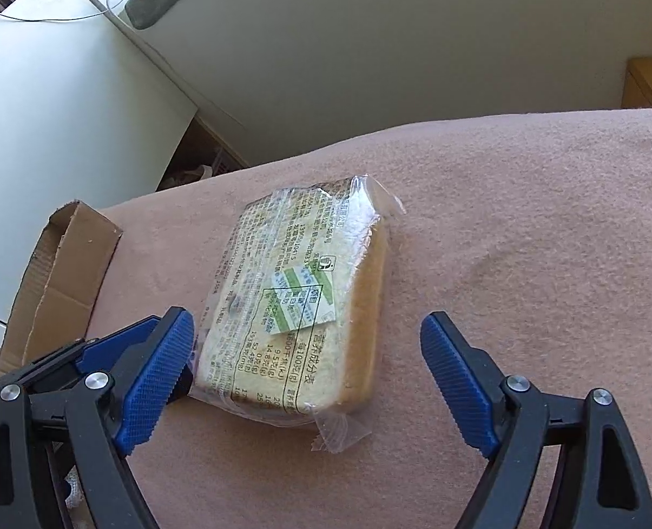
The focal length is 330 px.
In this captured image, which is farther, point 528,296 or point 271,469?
point 271,469

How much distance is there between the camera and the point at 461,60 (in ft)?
1.52

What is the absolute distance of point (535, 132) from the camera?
0.473ft

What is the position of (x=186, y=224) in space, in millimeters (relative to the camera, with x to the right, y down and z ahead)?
(-118, -32, 265)

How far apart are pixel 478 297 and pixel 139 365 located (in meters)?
0.13

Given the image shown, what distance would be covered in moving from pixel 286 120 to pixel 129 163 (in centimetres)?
35.1

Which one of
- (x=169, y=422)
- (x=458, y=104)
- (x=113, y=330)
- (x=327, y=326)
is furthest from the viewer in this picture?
(x=458, y=104)

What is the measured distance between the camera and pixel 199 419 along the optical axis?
0.578 feet

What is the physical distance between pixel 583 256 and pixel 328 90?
22.97 inches

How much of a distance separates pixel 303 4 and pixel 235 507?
62.1cm

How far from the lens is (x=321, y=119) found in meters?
0.65

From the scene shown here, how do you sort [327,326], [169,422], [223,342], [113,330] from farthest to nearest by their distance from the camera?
1. [113,330]
2. [169,422]
3. [223,342]
4. [327,326]

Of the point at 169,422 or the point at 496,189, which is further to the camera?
the point at 169,422

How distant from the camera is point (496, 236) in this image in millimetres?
138

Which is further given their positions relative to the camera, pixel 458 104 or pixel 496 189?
pixel 458 104

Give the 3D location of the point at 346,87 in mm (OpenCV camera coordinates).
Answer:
(42, -333, 567)

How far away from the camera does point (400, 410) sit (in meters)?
0.13

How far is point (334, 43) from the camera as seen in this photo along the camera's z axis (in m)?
0.48

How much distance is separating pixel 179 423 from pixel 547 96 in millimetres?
726

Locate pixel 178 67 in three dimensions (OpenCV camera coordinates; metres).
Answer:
(-0.315, -0.418, 0.572)

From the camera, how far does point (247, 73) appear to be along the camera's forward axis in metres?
0.57

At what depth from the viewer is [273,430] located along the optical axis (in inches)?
6.02

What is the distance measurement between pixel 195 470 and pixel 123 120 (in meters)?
0.65
